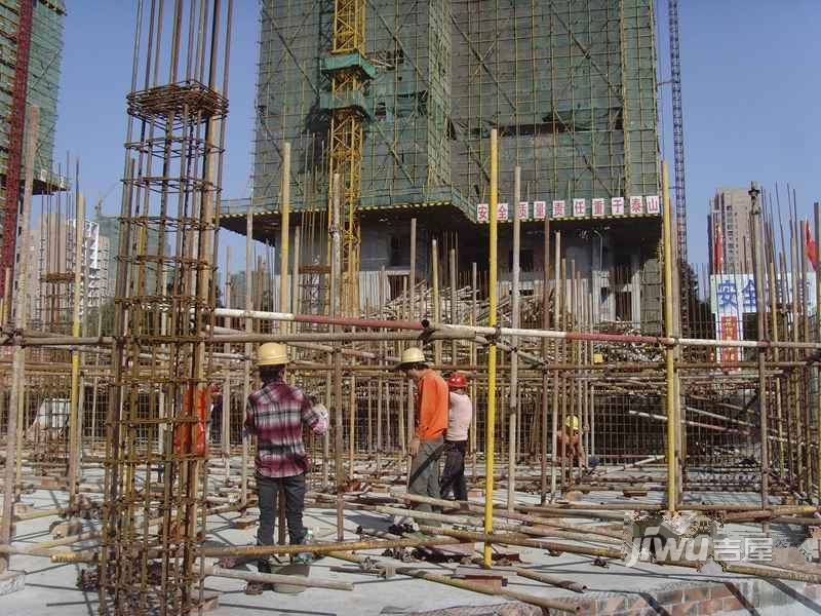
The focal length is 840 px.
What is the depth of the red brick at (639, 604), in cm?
580.5
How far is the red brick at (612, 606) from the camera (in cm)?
570.7
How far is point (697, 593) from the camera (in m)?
6.107
